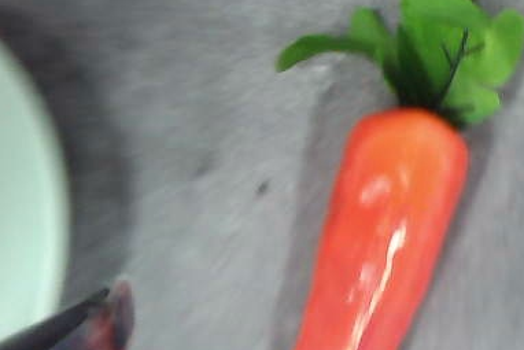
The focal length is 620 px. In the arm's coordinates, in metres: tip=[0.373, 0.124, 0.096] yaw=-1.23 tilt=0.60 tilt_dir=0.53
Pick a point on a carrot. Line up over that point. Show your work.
Carrot: pixel (375, 265)
Going straight down, the gripper lands at: (371, 303)
Error right in the picture ≈ 0.002 m
Error up in the picture ≈ 0.011 m
Picture right, in the arm's axes = (cos(yaw), sin(yaw)) = (cos(-1.23), sin(-1.23)) = (0.334, -0.942)
Picture up, in the arm's axes = (-sin(yaw), cos(yaw)) = (0.942, 0.334)
Move = error right × picture right + error up × picture up = 0.002 × (0.334, -0.942) + 0.011 × (0.942, 0.334) = (0.011, 0.002) m
New position = tip + move = (0.373, 0.124) + (0.011, 0.002) = (0.384, 0.126) m
Distance to move = √(0.011² + 0.002²) = 0.011 m
Lined up to begin with (within 0.02 m)? 0.011 < 0.02, so yes
